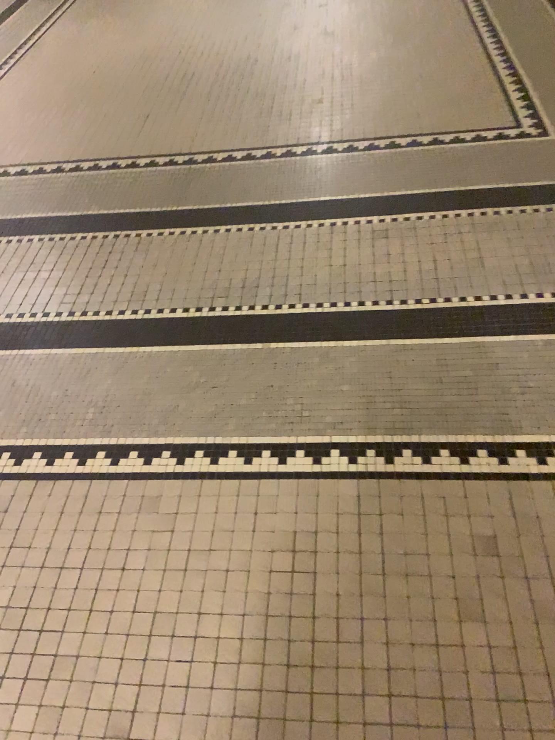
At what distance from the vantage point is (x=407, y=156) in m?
2.33

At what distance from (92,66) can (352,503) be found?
10.3 feet

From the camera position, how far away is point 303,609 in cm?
116

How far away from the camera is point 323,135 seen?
2531 millimetres

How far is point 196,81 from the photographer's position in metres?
3.15

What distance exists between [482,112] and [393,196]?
0.72 m

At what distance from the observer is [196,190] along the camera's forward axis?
7.58ft

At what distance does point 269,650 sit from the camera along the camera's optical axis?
111cm

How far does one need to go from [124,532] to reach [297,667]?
0.47 m

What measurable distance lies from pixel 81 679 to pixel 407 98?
251cm

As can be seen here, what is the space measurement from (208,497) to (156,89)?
248 cm

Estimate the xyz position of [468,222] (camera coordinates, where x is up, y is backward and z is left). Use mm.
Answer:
(447, -1964, -615)

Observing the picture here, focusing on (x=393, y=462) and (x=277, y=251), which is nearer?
(x=393, y=462)

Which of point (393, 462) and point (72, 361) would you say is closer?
point (393, 462)

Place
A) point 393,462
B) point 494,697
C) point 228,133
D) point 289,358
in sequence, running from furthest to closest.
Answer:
point 228,133 > point 289,358 > point 393,462 > point 494,697

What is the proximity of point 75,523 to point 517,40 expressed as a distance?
2.98 meters

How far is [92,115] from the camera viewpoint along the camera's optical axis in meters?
2.95

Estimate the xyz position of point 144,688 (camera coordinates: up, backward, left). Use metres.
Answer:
(-0.58, -1.10, 0.23)

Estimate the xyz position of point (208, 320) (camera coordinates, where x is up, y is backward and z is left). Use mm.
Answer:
(120, -1782, 198)

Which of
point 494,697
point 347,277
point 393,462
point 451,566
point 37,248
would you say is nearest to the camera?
point 494,697

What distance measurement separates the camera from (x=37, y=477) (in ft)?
4.78

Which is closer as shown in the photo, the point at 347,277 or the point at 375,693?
the point at 375,693

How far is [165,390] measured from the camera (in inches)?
63.1
